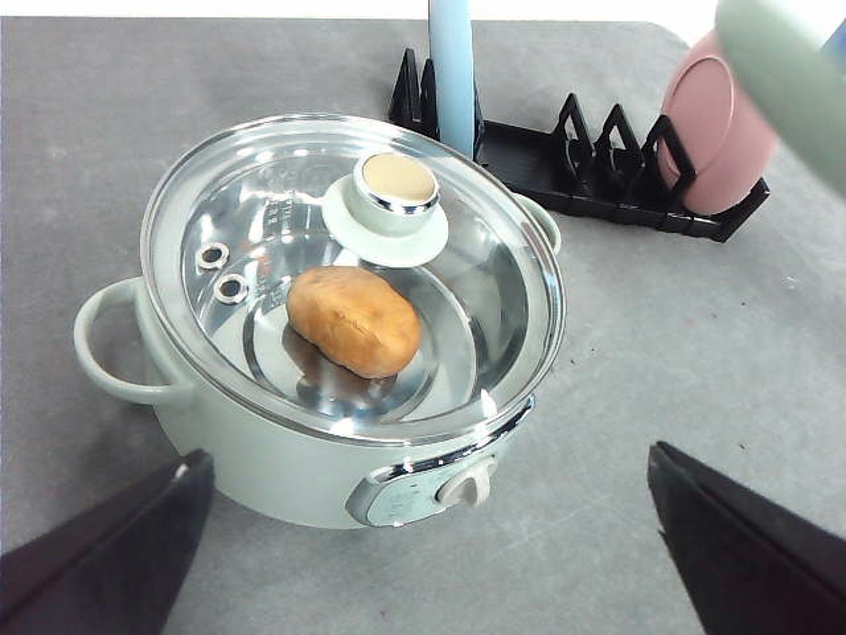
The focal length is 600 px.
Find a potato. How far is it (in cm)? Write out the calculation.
Position in the image: (345, 310)
Edges: (302, 273), (406, 363)
Size in the image = √((406 - 302)² + (363 - 273)²) = 138 px
True size ≈ 9.0 cm
Distance from the camera = focal length · true size / size in the image = 600 · 9.0 / 138 = 39.1 cm
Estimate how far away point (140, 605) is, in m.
0.09
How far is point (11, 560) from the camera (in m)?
0.07
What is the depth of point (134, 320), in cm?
43.8
